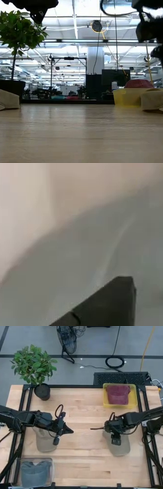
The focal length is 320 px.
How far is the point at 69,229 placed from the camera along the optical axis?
19.5 centimetres

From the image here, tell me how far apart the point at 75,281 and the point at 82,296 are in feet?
0.034

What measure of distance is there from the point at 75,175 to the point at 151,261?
2.60 inches

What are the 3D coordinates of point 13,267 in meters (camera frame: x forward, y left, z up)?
(0.214, 0.040, -0.014)

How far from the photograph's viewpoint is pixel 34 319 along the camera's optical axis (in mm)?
218

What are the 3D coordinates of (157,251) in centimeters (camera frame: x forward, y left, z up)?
(17.9, -4.3, -0.4)

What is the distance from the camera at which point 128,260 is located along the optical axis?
0.613 feet

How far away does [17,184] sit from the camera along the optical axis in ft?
0.654

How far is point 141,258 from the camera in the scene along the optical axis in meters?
0.184

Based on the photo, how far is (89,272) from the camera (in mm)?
197

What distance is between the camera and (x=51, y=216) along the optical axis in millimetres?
197

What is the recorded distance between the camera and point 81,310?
79 millimetres

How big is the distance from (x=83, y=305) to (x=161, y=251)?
107 millimetres

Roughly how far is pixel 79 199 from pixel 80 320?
12.3 cm

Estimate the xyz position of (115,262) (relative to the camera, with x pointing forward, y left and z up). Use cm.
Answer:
(19.0, -2.0, -1.1)

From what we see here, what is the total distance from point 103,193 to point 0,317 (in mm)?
108

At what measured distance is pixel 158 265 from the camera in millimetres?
181
